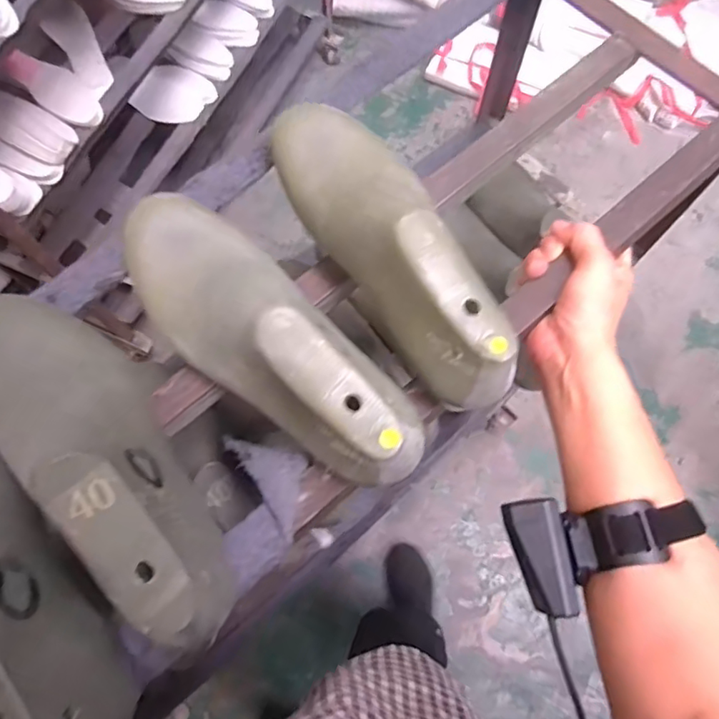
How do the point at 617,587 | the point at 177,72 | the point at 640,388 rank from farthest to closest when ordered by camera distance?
the point at 640,388
the point at 177,72
the point at 617,587

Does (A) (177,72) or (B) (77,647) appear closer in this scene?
(B) (77,647)

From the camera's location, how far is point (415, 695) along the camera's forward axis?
0.58 meters

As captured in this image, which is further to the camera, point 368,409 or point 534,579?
point 534,579

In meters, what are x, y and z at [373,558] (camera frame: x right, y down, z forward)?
(0.034, 0.486, 1.360)

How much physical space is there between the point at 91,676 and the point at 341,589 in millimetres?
1137

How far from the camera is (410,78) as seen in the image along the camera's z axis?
1.85 metres

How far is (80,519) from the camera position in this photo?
278 millimetres

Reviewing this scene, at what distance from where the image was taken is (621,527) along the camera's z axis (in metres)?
0.33

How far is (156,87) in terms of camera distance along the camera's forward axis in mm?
1349

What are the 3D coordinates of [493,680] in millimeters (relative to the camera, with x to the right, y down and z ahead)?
(313, 751, 1303)

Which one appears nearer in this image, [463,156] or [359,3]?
[463,156]

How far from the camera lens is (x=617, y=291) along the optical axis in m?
0.39

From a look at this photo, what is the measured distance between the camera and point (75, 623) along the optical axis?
0.29 metres

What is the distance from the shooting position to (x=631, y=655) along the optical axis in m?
0.31

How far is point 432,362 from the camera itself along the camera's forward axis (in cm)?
34.2

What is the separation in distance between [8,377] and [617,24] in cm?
56.1

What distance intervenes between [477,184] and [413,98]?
56.92 inches

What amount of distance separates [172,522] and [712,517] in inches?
59.43

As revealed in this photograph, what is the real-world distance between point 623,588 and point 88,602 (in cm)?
30.4

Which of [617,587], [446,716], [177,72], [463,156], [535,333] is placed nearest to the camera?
[617,587]

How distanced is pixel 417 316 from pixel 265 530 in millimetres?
166

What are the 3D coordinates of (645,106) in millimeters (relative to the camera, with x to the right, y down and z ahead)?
(911, -806, 1777)
